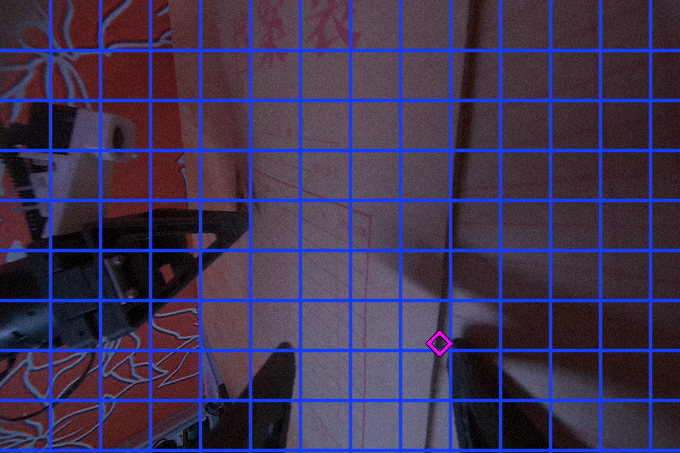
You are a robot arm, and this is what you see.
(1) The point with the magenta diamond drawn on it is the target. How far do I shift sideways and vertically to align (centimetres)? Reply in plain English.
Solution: Go 2.3 cm to the right and 0.2 cm up.
